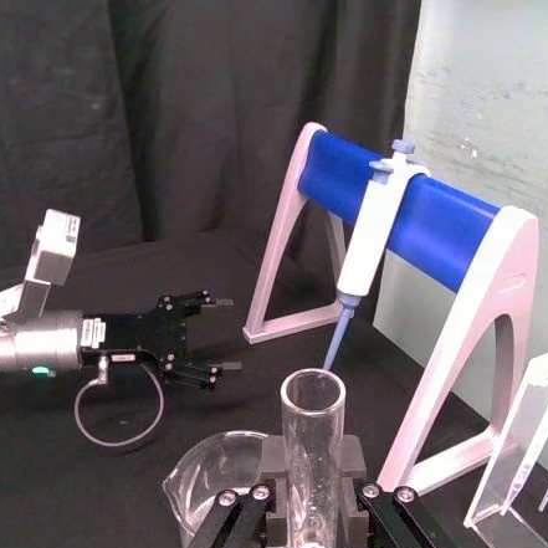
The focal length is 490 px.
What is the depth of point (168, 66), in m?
0.748
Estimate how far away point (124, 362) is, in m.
0.462
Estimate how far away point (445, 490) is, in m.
0.464
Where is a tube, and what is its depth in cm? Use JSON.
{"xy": [312, 392], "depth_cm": 14.0}
